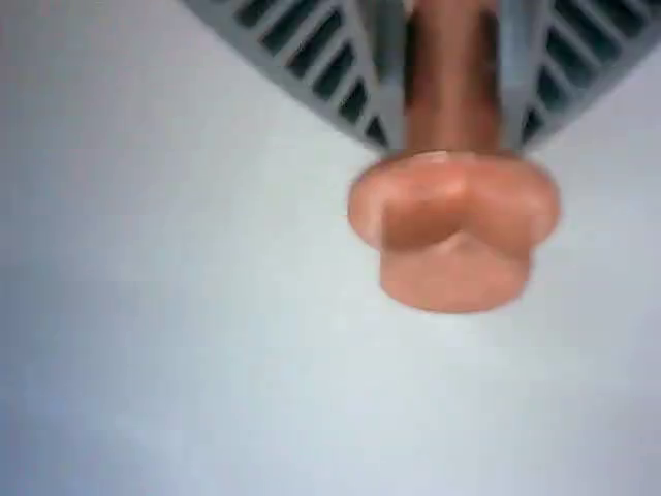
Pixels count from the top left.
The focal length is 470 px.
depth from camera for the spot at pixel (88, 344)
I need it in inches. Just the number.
6.2
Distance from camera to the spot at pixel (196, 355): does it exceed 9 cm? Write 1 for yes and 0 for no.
1
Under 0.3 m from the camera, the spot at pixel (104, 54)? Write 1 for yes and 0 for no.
1
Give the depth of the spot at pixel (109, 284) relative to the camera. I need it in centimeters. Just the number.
14.9
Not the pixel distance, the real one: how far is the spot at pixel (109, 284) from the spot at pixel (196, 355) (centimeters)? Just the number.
3.6
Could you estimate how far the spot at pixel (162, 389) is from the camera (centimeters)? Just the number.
16.1
